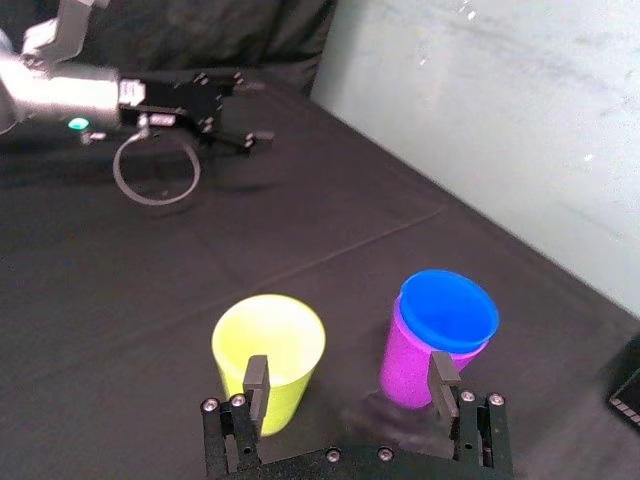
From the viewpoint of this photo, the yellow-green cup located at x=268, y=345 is 0.265 metres away.
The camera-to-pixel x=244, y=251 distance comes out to 0.407 metres.
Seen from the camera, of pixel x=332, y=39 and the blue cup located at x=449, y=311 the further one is pixel x=332, y=39.
